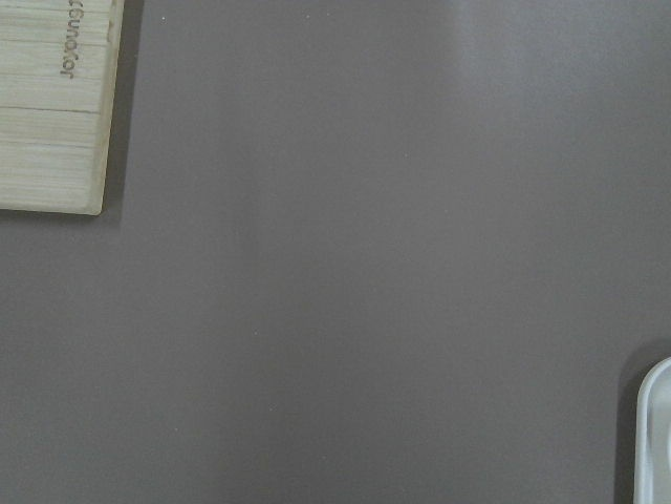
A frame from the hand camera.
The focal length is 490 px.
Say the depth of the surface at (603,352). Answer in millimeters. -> about 321 mm
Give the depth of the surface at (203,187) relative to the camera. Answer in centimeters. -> about 32.5 cm
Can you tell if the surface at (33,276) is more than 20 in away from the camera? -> no
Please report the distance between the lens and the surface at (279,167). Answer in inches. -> about 12.9 in
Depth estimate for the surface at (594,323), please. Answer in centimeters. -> about 32.2 cm
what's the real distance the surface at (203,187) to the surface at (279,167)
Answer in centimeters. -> about 5.2 cm
